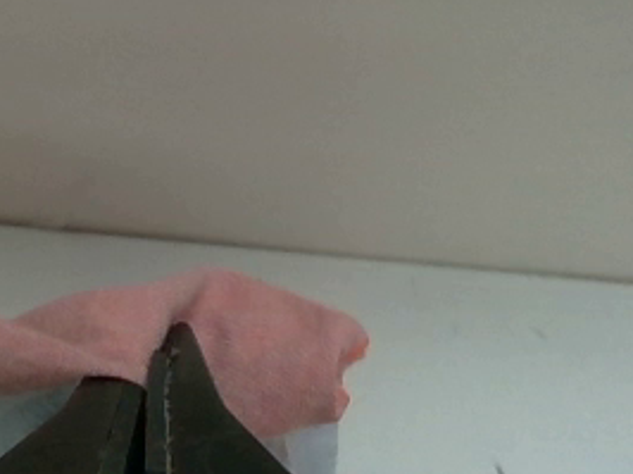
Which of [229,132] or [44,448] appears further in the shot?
[229,132]

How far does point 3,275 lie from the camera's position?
54.1 centimetres

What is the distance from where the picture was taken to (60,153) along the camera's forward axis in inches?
18.92

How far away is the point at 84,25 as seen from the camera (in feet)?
1.28

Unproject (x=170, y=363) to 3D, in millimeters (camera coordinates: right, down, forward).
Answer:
(-19, 16, 121)

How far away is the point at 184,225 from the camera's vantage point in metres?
0.54

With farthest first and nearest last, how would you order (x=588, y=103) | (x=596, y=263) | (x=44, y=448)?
(x=596, y=263) → (x=588, y=103) → (x=44, y=448)

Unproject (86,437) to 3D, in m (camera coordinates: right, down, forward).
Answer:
(-0.023, 0.020, 0.094)

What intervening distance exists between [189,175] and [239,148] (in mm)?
40

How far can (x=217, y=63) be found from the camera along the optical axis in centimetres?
40.8

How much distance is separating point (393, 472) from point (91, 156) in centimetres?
22.5

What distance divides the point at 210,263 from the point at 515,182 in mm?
180

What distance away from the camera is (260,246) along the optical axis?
0.55 metres

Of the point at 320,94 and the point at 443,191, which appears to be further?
the point at 443,191

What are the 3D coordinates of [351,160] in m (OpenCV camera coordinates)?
(0.016, -0.037, 0.466)

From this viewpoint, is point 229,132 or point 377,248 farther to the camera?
point 377,248

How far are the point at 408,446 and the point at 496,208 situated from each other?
0.428 ft

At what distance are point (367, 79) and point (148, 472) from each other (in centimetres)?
33.8

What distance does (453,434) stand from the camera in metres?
0.50

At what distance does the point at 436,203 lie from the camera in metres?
0.49

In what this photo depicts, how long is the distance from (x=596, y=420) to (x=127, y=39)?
0.31 m

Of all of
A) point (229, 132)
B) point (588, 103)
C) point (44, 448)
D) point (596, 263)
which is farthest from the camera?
point (596, 263)

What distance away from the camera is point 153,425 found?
0.323 ft
